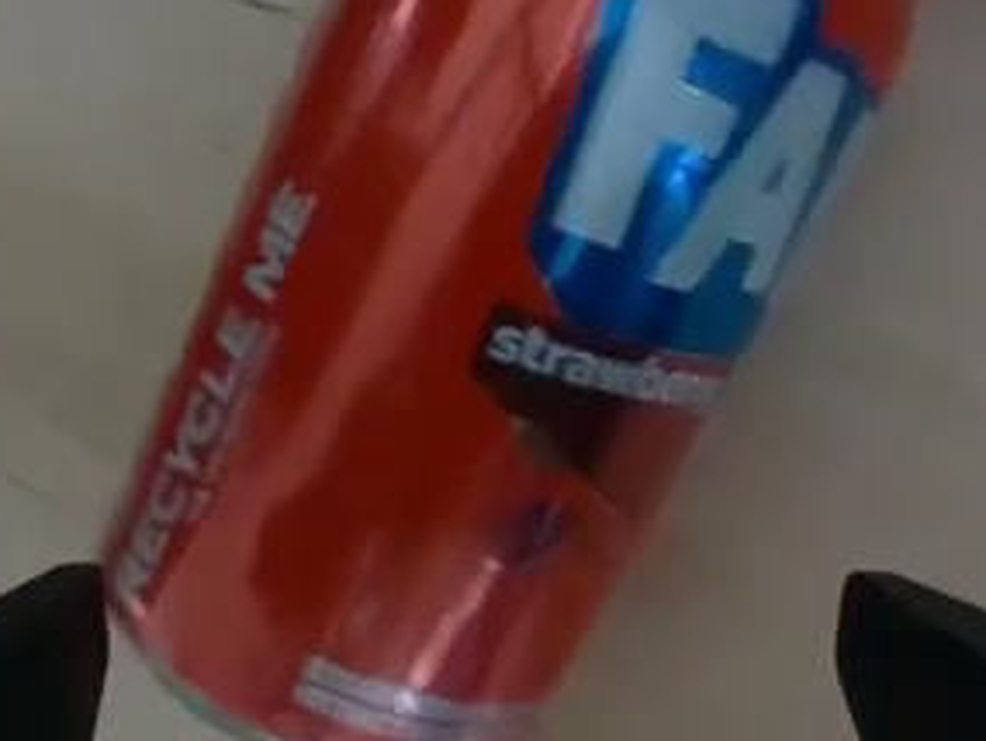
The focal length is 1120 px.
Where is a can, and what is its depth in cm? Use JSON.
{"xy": [607, 46], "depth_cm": 11.3}
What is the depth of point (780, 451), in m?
0.164
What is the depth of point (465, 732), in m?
0.138
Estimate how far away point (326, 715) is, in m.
0.134
